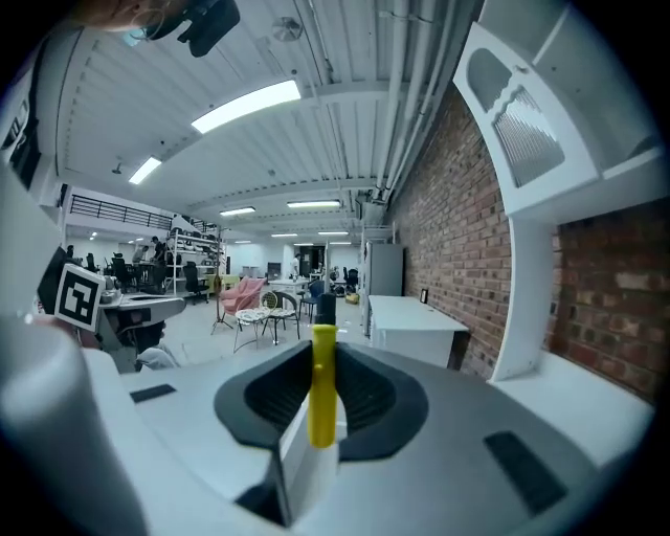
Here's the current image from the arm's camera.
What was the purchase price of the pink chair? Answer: The photo cannot show this.
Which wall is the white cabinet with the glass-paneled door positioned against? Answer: Against the brick wall.
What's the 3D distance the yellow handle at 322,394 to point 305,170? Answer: 10.4 feet
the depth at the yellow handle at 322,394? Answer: 0.3 feet
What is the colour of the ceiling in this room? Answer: The ceiling is white.
